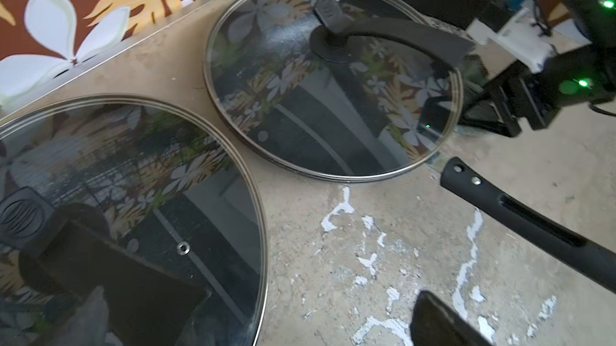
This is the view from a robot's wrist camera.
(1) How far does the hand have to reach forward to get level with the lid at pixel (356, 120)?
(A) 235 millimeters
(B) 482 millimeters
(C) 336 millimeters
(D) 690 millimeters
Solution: (A)
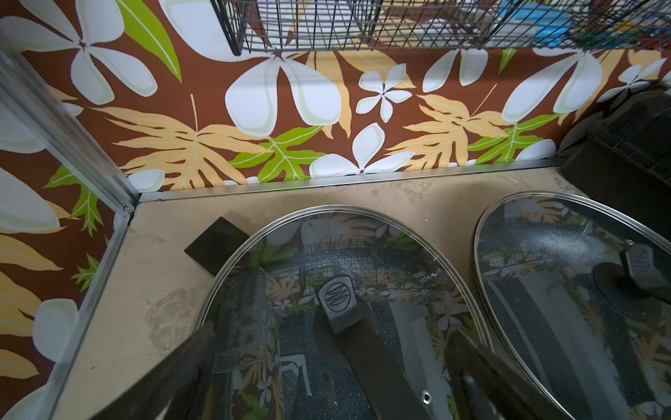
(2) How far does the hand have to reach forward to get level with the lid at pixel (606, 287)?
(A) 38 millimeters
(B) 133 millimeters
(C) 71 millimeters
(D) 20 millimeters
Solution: (B)
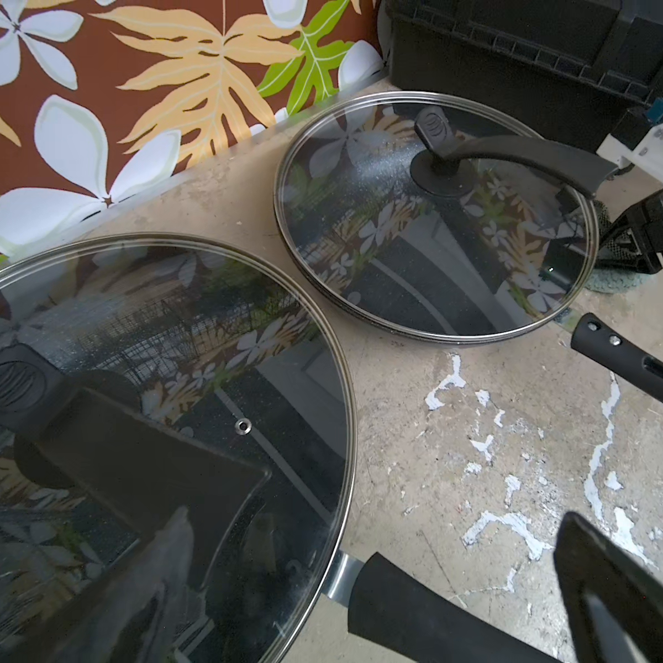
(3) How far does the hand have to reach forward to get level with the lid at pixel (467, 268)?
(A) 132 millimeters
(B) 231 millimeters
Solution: (B)
